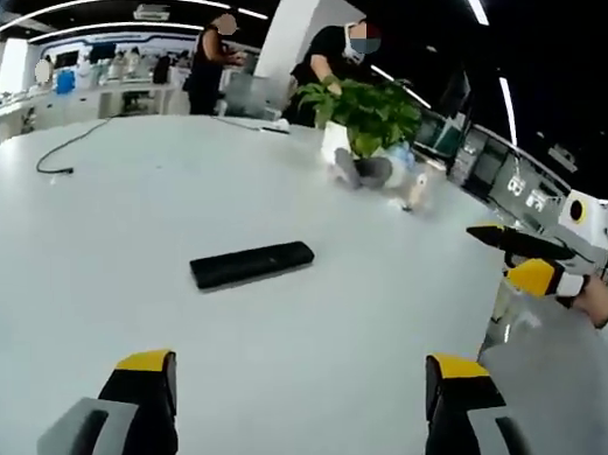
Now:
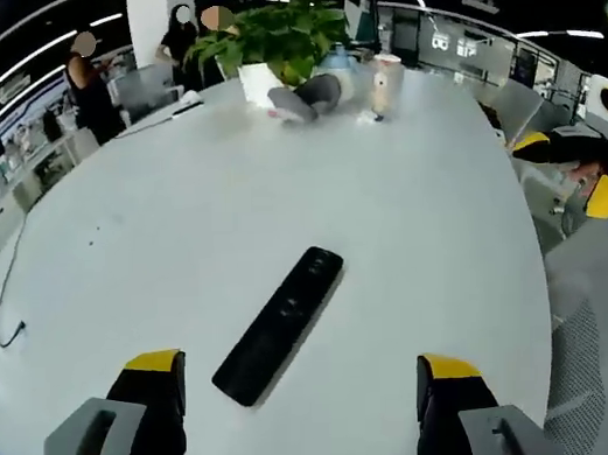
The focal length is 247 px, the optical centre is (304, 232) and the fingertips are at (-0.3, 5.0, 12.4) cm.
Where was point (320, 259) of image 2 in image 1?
[301, 249]
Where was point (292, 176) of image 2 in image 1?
[317, 209]
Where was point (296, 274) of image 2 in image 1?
[281, 247]
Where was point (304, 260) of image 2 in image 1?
[291, 244]
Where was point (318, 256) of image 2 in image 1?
[301, 247]
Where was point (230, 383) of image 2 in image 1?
[204, 272]
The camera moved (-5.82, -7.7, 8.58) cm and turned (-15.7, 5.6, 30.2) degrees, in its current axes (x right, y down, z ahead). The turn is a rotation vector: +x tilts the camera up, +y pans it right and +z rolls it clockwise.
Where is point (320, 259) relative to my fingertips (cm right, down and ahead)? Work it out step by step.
Same point in image 1: (301, 249)
Lens distortion: small
With the camera's turn undone = (301, 249) rotated by (15.7, -5.6, -30.2) degrees = (269, 189)
Disparity in y = 189 - 259 = -70 px
Pixels from centre = 189 - 232 = -43 px
Depth = (focal length * move down - pixels from centre * move ahead) / disparity = (247 * (-7.7) - (-43) * 8.58) / (-70) = (-1901.9 - (-368.94)) / (-70) = -1532.96 / (-70) = 21.9 cm
Right of the camera = (x - centre x) * depth / focal length = (320 - 304) * 21.9 / 247 = 1.4 cm
Down from the camera = (y - centre y) * depth / focal length = (259 - 232) * 21.9 / 247 = 2.4 cm
Offset = (right, down, depth) - fingertips = (1.4, 2.4, 21.9) - (-0.3, 5.0, 12.4) = (1.7, -2.6, 9.5) cm
Between the fingers? no
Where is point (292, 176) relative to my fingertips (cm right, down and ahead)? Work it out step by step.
Same point in image 1: (317, 209)
Lens distortion: small
With the camera's turn undone = (317, 209) rotated by (15.7, -5.6, -30.2) degrees = (261, 143)
Disparity in y = 143 - 176 = -33 px
Pixels from centre = 143 - 232 = -89 px
Depth = (focal length * move down - pixels from centre * move ahead) / disparity = (247 * (-7.7) - (-89) * 8.58) / (-33) = (-1901.9 - (-763.62)) / (-33) = -1138.28 / (-33) = 34.5 cm
Right of the camera ≈ -1.7 cm
Down from the camera ≈ -8.0 cm
Offset = (right, down, depth) - fingertips = (-1.7, -8.0, 34.5) - (-0.3, 5.0, 12.4) = (-1.4, -13.0, 22.1) cm
Between the fingers? no
